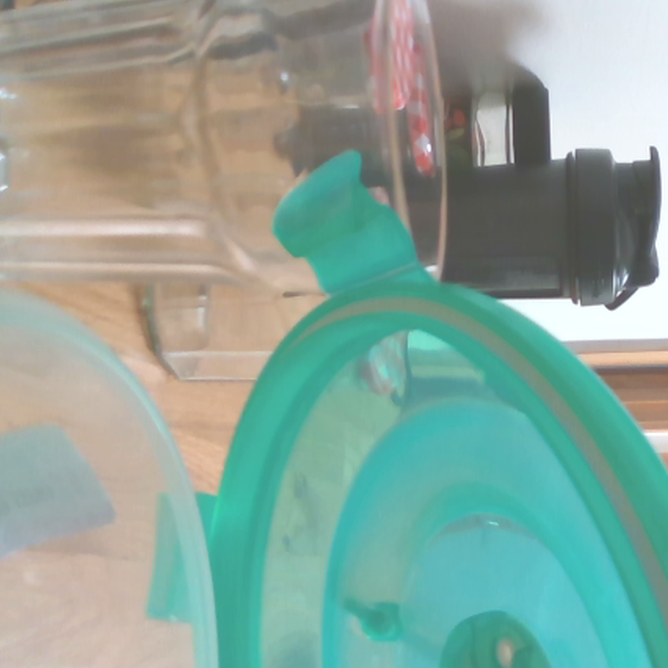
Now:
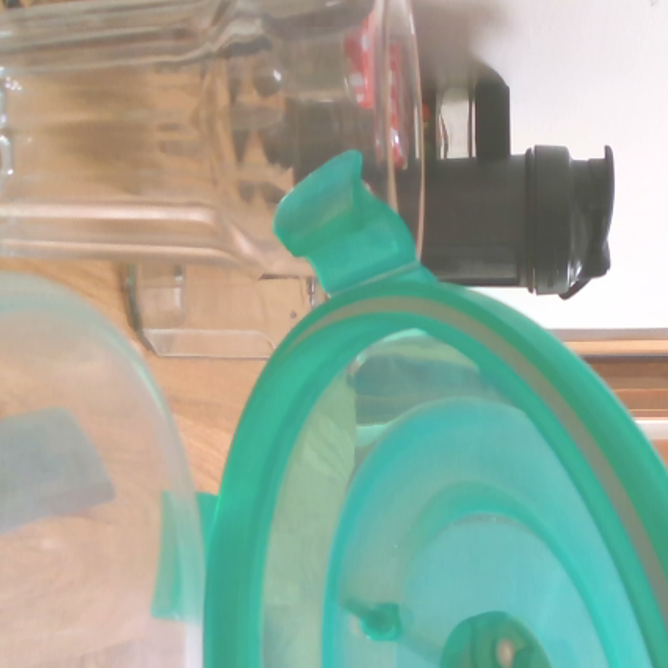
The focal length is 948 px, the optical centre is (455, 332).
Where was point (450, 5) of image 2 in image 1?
[483, 4]
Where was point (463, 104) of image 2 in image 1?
[500, 109]
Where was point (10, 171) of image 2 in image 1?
[2, 187]
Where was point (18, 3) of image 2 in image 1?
[10, 8]
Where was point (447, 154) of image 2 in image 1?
[484, 161]
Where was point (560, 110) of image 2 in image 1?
[602, 112]
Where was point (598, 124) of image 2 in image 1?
[643, 126]
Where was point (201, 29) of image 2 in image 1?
[185, 26]
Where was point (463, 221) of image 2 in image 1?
[501, 231]
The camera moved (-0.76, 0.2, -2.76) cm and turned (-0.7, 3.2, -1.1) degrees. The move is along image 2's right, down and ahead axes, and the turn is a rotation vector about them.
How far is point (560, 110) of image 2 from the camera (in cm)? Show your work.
Same point in image 1: (602, 112)
Lens distortion: small
Corrected for the turn = (602, 112) rotated by (0.7, -3.2, 1.1) degrees = (553, 104)
Disparity in x = 553 - 560 = -7 px, too small to triangulate
Depth by eye ≈ 69.2 cm
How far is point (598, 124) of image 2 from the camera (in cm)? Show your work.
Same point in image 1: (643, 126)
Lens distortion: small
Corrected for the turn = (643, 126) rotated by (0.7, -3.2, 1.1) degrees = (593, 119)
Disparity in x = 593 - 598 = -5 px, too small to triangulate
Depth by eye ≈ 71.2 cm
